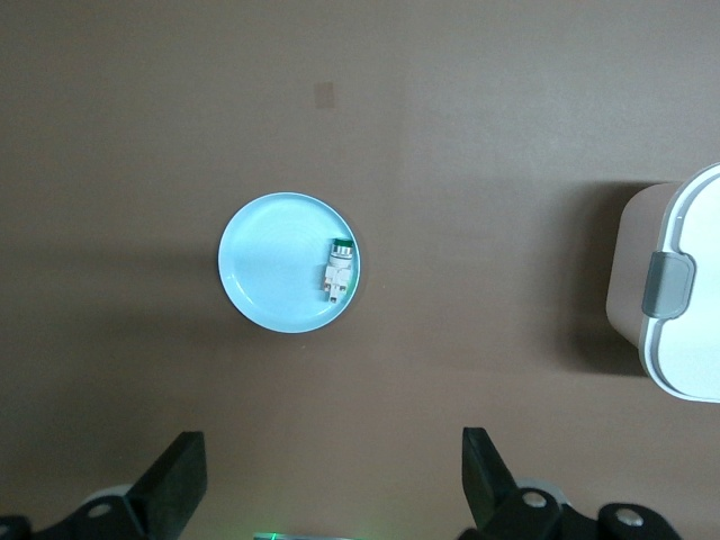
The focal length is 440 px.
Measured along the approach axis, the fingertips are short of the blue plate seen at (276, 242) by 42 centimetres.
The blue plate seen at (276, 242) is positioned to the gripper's left.
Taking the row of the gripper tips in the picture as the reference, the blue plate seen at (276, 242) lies above it.
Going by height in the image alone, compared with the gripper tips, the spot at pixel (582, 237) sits higher.
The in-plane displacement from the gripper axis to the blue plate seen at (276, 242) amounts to 11 centimetres left and 7 centimetres up.
